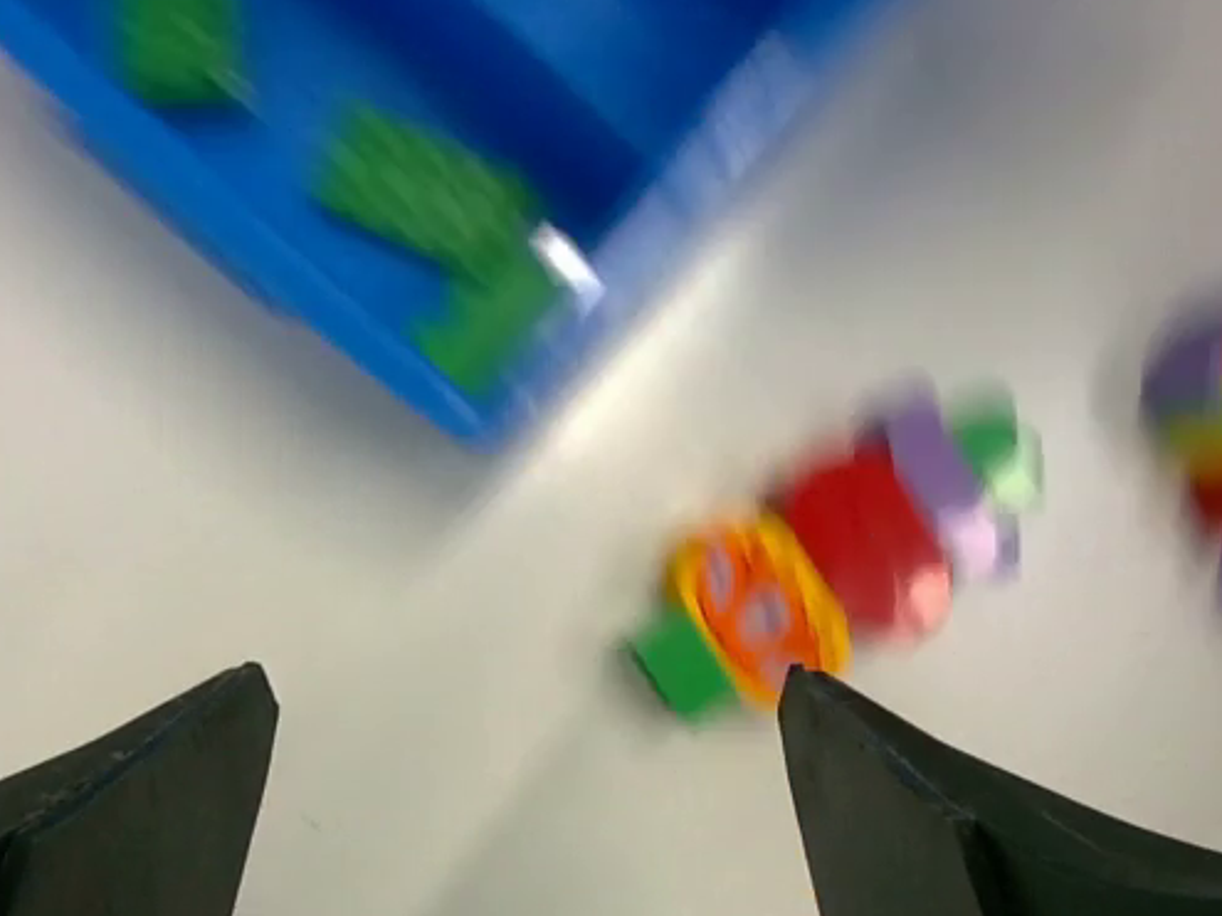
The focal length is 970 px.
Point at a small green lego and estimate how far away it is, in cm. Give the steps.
Pixel: (181, 35)
Edge pixels: (119, 45), (242, 40)
Apparent size = √((242 − 119)² + (45 − 40)²) = 123 px
Physical size ≈ 3.5 cm
Depth = focal length × physical size ÷ apparent size = 970 × 3.5 ÷ 123 = 27.6 cm
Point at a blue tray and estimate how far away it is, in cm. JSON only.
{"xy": [633, 97], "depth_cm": 30.4}
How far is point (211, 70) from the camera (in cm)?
28.1
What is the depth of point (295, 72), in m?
0.30
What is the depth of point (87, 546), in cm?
29.8
